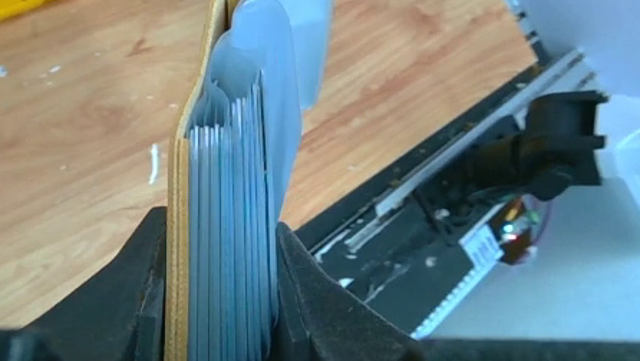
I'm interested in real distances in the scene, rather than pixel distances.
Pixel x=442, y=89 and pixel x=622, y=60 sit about twelve inches from each other.
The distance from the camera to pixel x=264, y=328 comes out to four inches.
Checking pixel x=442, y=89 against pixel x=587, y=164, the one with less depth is pixel x=587, y=164.
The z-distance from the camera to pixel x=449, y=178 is twenty-seven inches.
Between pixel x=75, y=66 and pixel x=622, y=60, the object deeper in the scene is pixel x=622, y=60.
